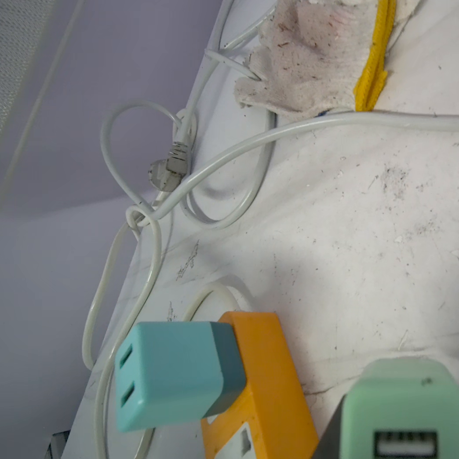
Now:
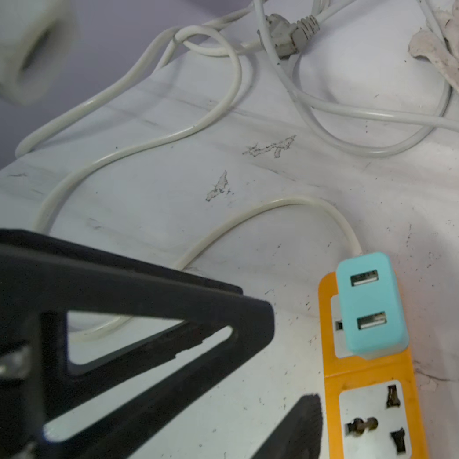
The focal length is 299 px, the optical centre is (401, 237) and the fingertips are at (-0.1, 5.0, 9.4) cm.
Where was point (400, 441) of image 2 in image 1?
out of view
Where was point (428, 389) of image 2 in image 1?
[317, 407]
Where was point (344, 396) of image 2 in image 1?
out of view
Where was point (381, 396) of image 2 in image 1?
[238, 445]
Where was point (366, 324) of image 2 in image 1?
[127, 400]
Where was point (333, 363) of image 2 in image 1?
[207, 430]
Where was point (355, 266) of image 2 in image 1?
[123, 349]
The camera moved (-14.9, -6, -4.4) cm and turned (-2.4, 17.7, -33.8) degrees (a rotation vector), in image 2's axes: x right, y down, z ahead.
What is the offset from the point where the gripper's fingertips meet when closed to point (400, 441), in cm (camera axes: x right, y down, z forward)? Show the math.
Same point in image 1: out of view, so can't triangulate
Estimated depth ≈ 15.0 cm
Right of the camera ≈ 0.0 cm
Down from the camera ≈ 9.6 cm
From the fingertips = (right, down, depth) - fingertips = (0.0, 9.6, 15.0) - (-0.1, 5.0, 9.4) = (0.1, 4.6, 5.6) cm
Between the fingers? no
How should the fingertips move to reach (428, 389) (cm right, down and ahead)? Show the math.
Same point in image 1: (317, 407)
Lens distortion: small
Corrected for the turn = (317, 407) rotated by (2.4, -17.7, 33.8) degrees = (113, 306)
Shift in x = 113 - 428 = -315 px
Pixels from centre = 113 - 401 = -288 px
Depth = (focal length · move right - pixels from centre · move ahead) / shift = (299 · (-14.9) - (-288) · (-4.4)) / (-315) = (-4455.1 - 1267.2) / (-315) = -5722.3 / (-315) = 18.2 cm
Right of the camera ≈ 1.6 cm
Down from the camera ≈ 8.7 cm
From the fingertips = (right, down, depth) - fingertips = (1.6, 8.7, 18.2) - (-0.1, 5.0, 9.4) = (1.7, 3.7, 8.8) cm
Between the fingers? no
